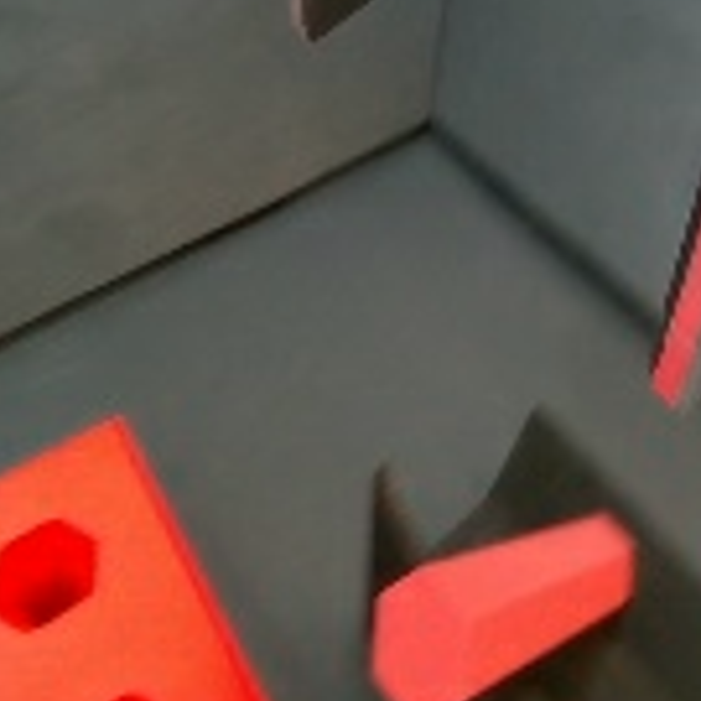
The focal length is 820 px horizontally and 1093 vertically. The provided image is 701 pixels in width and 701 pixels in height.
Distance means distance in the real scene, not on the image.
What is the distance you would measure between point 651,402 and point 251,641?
232 millimetres

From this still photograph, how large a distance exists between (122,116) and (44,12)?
0.055 metres

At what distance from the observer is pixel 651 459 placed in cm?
40.9

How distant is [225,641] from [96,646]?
0.043 m

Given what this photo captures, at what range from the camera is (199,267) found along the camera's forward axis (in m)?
0.480

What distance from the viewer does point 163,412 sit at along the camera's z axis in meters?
0.417

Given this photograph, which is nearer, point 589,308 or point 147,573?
point 147,573

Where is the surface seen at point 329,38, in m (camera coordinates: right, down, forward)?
(-0.013, -0.152, 0.527)

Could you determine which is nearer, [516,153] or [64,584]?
[64,584]

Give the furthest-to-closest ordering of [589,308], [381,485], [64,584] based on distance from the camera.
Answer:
[589,308] > [64,584] > [381,485]

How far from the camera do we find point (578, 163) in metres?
0.496

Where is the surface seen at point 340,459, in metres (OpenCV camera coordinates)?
(-0.004, 0.040, 0.403)

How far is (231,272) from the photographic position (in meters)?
0.478

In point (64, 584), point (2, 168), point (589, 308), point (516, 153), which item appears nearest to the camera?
point (64, 584)

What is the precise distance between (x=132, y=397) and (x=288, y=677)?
144mm

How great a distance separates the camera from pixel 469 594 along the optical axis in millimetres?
229

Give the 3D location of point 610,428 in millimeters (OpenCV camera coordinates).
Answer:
(137, 31, 419)

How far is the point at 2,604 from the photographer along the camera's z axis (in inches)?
12.18

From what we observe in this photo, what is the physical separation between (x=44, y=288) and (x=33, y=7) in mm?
112

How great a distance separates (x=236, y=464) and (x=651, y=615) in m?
0.197

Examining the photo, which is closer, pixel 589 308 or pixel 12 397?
pixel 12 397

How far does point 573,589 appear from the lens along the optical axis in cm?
28.6

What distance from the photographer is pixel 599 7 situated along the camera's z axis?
508 millimetres
